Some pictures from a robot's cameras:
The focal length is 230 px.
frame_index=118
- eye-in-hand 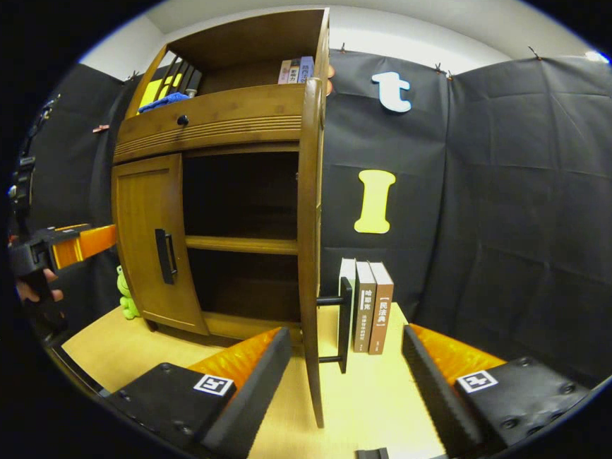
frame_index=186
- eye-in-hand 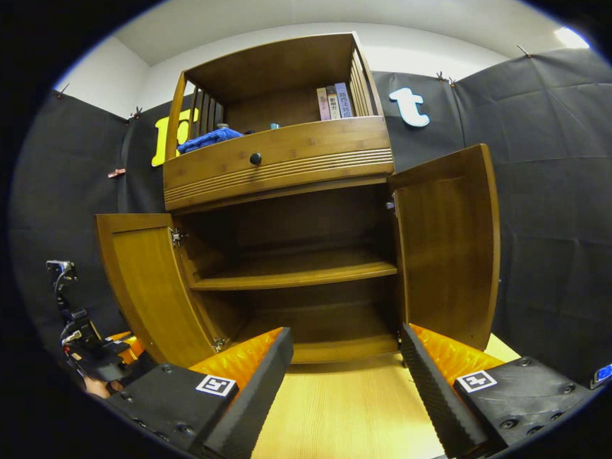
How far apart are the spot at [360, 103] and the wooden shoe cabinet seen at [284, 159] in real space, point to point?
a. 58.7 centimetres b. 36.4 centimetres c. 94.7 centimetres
b. 36.4 centimetres
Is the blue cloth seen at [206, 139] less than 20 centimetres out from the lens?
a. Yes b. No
b. No
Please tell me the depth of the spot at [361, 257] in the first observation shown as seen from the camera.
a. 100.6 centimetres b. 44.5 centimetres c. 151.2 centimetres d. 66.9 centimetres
a. 100.6 centimetres
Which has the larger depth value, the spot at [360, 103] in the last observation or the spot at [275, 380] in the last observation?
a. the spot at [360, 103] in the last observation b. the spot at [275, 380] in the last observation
a. the spot at [360, 103] in the last observation
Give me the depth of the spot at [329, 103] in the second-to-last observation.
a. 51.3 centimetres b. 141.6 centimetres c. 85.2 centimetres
c. 85.2 centimetres
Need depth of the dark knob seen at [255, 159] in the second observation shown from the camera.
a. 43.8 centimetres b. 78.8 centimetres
a. 43.8 centimetres
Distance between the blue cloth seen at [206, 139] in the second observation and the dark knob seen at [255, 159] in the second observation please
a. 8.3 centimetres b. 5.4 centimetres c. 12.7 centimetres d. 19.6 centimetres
d. 19.6 centimetres
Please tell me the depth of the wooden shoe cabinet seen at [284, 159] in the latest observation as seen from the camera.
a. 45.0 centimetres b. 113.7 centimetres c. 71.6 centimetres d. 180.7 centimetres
a. 45.0 centimetres
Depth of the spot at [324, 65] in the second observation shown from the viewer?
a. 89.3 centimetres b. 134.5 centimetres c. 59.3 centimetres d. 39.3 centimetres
c. 59.3 centimetres
